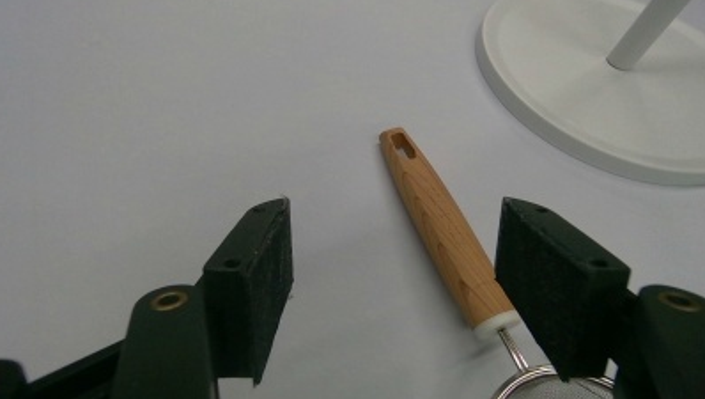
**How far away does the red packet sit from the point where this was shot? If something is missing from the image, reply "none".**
none

